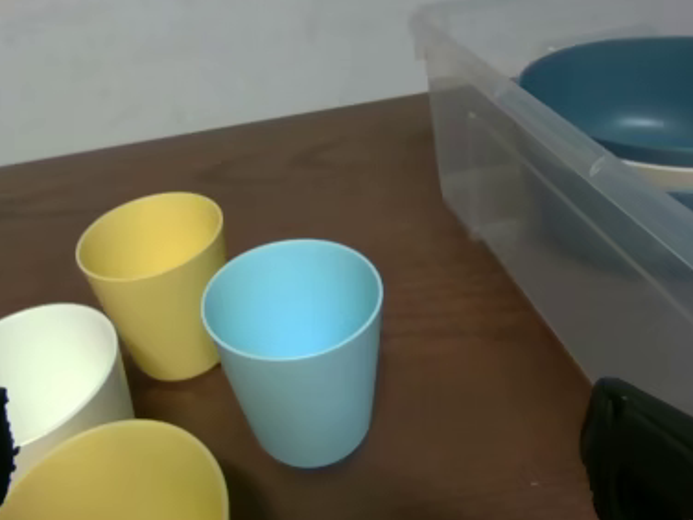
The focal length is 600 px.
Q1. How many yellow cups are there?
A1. There are two yellow cups.

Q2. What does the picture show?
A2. Several plastic-looking cups stand on a dark brown wooden surface next to a clear bin holding bowls.

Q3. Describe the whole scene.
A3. Yellow, white and light blue cups are grouped on the left and middle of a dark wooden tabletop, in front of a pale wall. On the right is a translucent plastic bin with a dark blue bowl and other dishes inside. Black parts, likely the gripper's, show at the left and right edges.

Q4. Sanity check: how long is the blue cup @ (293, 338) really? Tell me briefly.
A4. It measures roughly 102 millimeters.

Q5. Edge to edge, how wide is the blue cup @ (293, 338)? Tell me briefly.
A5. Maybe 68 millimeters.

